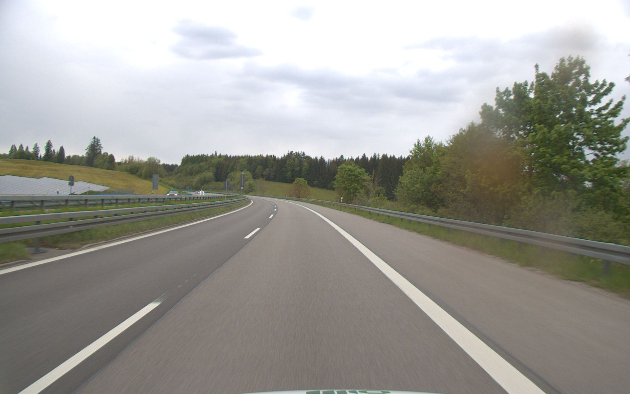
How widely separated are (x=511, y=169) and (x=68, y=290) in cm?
3015

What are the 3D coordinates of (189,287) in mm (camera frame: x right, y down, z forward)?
(-2200, 1497, 8894)

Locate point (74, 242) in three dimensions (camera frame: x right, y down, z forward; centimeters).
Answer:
(-716, 136, 1546)

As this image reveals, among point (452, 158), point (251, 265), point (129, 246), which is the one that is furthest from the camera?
point (452, 158)

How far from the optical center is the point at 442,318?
6.76m

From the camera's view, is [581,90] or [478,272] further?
[581,90]

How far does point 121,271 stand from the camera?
10.8 meters

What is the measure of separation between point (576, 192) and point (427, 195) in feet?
68.9

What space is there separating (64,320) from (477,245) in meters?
12.5

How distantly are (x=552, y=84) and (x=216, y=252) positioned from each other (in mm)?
23871

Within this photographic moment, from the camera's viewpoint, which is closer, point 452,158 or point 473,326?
point 473,326

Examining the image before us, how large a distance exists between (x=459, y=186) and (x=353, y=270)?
3156 cm

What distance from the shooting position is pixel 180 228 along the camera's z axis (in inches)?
992

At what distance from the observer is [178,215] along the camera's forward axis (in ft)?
94.9

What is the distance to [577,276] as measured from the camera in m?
10.5

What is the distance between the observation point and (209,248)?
1548 cm

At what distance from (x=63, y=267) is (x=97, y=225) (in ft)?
20.8

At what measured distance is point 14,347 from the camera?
5.32 m

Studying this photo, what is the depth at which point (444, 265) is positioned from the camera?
12.1 meters

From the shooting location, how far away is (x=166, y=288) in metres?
8.79

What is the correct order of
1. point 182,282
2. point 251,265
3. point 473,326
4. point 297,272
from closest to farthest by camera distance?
point 473,326 < point 182,282 < point 297,272 < point 251,265

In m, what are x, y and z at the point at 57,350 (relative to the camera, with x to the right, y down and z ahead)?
(-2.58, 1.47, 5.22)

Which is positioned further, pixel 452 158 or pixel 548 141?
pixel 452 158
